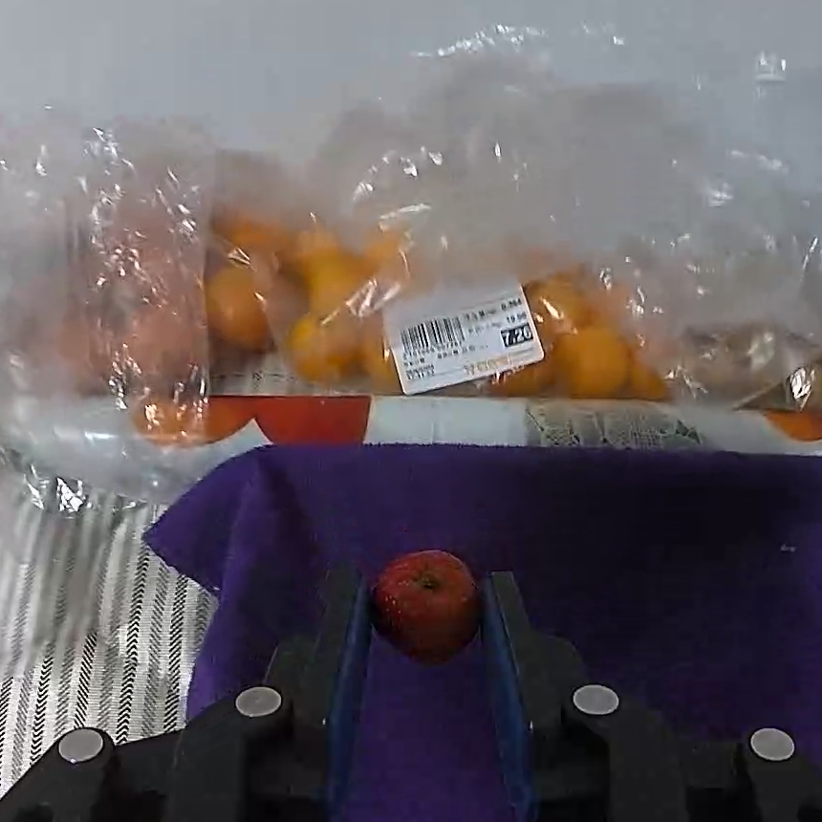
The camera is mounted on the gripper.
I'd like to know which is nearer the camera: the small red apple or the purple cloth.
The small red apple.
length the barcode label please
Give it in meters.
About 0.058m.
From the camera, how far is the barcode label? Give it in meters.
About 0.227m.
